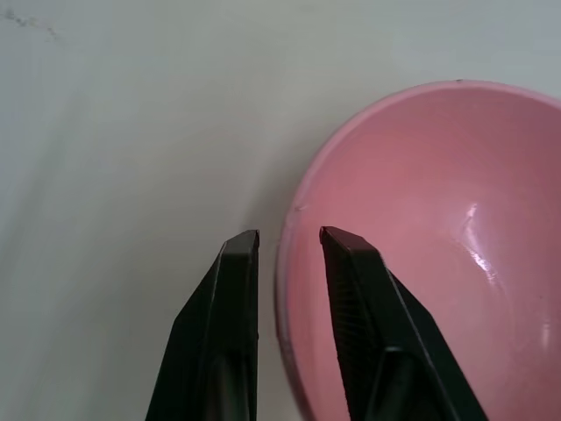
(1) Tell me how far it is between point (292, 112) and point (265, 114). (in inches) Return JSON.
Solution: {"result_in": 0.5}
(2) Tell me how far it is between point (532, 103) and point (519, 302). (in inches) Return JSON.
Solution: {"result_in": 3.0}
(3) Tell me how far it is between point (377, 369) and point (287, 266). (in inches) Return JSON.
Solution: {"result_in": 1.2}
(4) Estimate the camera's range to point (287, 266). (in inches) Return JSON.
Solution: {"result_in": 3.2}
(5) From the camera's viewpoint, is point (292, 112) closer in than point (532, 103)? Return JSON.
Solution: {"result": false}
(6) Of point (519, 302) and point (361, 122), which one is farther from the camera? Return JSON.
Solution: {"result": "point (519, 302)"}
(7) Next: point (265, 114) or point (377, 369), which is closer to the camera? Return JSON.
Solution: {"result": "point (377, 369)"}
